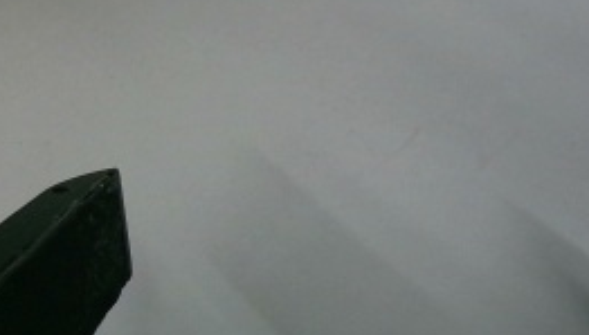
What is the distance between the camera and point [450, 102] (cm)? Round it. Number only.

13

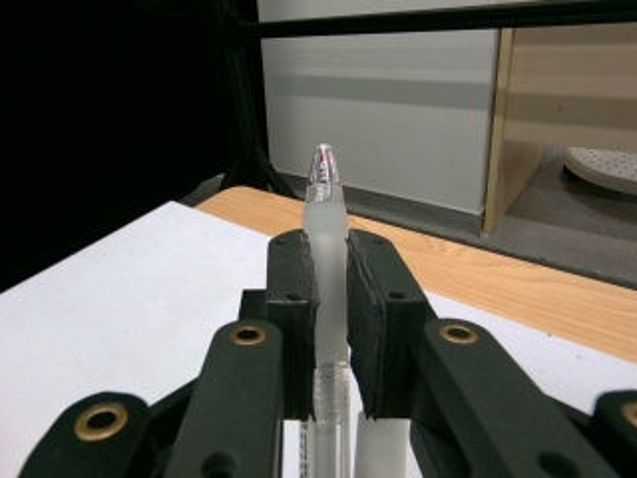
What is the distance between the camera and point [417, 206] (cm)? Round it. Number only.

154

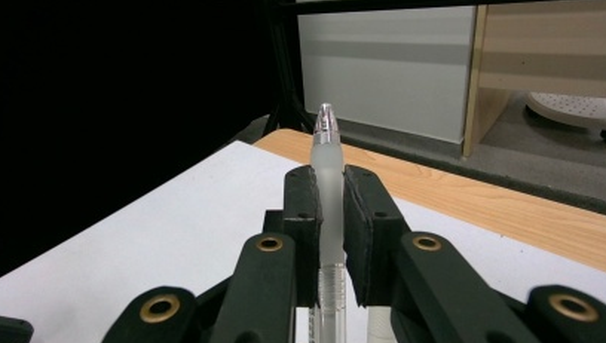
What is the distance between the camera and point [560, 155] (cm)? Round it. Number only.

132

